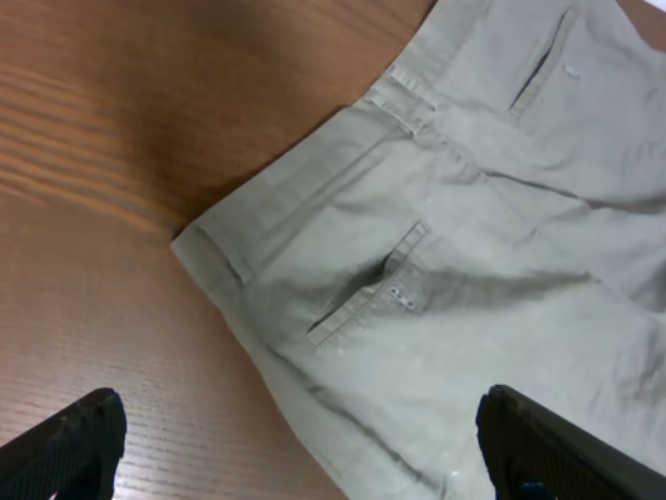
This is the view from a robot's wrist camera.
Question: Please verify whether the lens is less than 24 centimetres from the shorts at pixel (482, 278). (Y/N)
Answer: N

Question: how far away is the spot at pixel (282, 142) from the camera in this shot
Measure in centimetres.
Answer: 33.0 centimetres

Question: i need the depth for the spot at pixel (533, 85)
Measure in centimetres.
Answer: 42.3 centimetres

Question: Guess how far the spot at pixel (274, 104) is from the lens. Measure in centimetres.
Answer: 33.0 centimetres

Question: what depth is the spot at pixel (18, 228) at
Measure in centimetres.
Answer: 26.3 centimetres

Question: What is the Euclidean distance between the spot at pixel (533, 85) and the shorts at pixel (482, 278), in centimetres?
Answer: 18.8 centimetres

